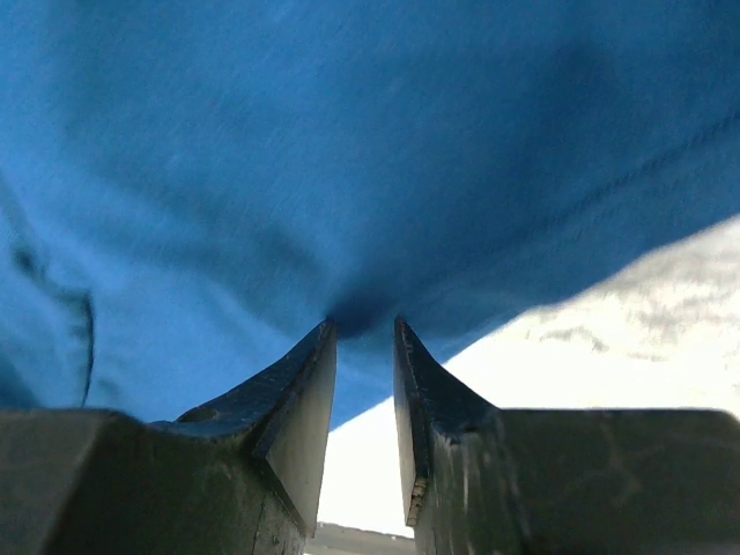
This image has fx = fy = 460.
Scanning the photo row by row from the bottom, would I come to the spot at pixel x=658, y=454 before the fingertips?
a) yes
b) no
a
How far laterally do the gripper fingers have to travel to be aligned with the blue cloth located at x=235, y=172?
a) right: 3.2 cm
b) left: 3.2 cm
b
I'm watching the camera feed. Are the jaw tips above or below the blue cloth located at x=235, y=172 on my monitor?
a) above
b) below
b
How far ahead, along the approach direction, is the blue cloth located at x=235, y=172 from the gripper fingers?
1.3 cm
